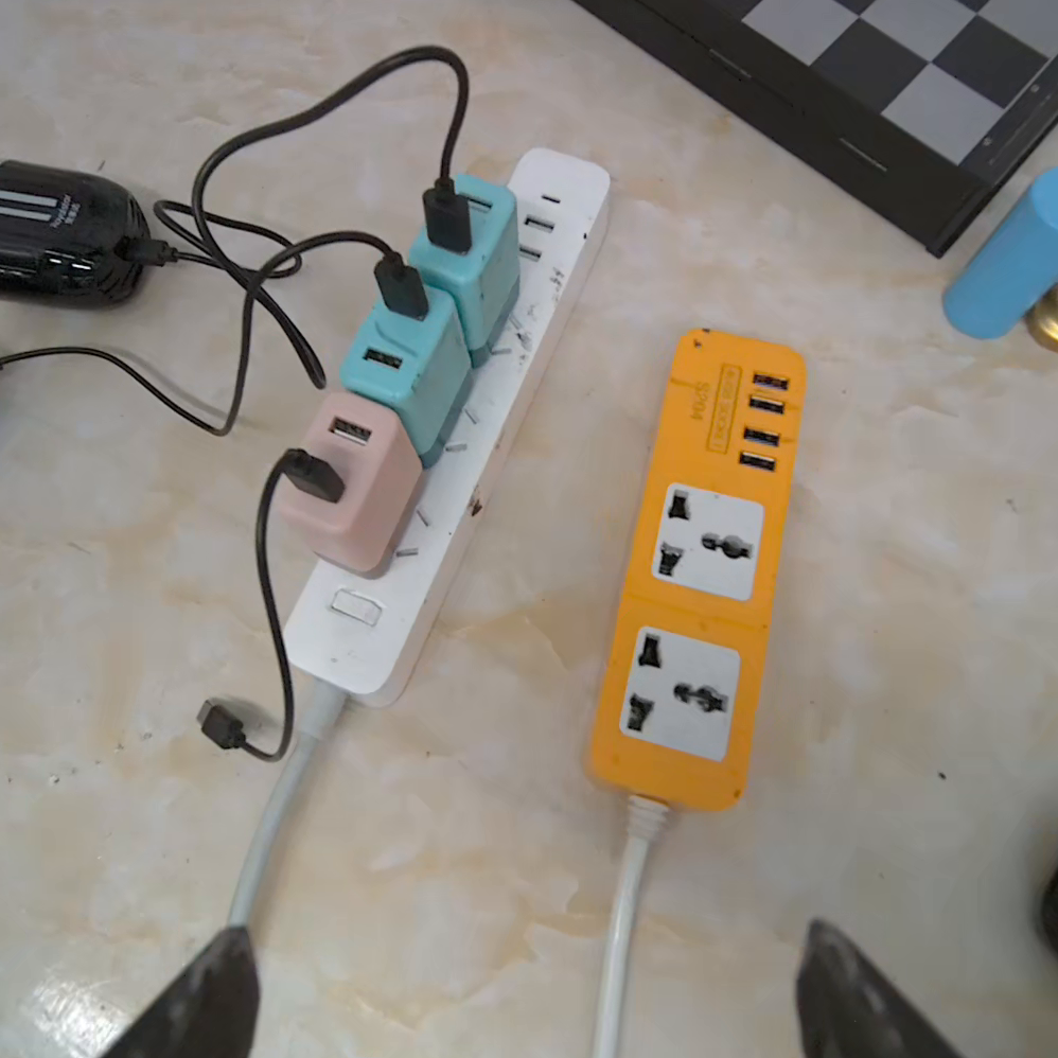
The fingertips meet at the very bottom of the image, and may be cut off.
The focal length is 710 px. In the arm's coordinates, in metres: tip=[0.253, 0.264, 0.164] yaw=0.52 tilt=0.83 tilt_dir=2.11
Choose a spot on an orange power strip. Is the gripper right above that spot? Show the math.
Orange power strip: pixel (700, 560)
Spot straight below the gripper: (538, 910)
Error right in the image ~ 0.054 m
Error up in the image ~ 0.104 m
Image right, in the arm's axes = (cos(yaw), sin(yaw)) = (cos(0.52), sin(0.52)) = (0.868, 0.497)
Image up, in the arm's axes = (-sin(yaw), cos(yaw)) = (-0.497, 0.868)
Move = error right * image right + error up * image up = 0.054 * (0.868, 0.497) + 0.104 * (-0.497, 0.868) = (-0.005, 0.117) m
Goal = tip + move = (0.253, 0.264) + (-0.005, 0.117) = (0.248, 0.381) m
Distance to move = sqrt((-0.005)**2 + 0.117**2) = 0.117 m
Lined up (within 0.02 m)? 0.117 >= 0.02, so no
